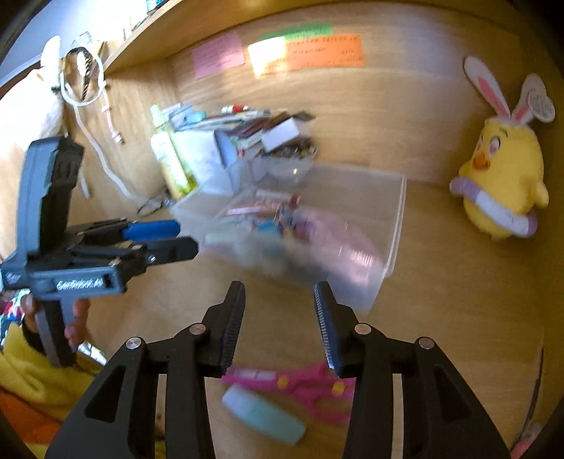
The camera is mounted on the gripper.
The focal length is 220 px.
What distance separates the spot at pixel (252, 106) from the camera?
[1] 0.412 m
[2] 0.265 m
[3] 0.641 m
1
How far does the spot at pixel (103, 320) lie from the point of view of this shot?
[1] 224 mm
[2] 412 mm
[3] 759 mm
1
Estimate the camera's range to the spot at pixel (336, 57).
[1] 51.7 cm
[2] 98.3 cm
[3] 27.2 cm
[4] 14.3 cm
3
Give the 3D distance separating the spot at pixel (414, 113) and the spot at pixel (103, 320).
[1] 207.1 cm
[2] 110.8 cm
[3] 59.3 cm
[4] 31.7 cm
3
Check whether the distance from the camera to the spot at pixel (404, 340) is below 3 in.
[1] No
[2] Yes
1
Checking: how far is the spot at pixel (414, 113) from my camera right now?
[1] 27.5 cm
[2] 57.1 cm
1
